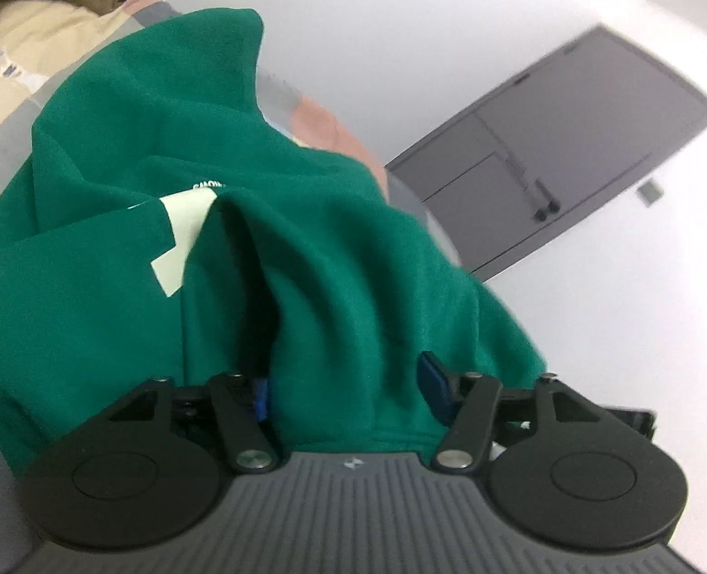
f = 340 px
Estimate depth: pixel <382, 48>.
About 1266 mm
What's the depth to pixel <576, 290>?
About 1094 mm
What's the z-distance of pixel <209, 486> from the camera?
About 51 mm
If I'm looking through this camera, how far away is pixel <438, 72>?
About 1404 mm
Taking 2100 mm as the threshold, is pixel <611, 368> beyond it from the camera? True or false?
False
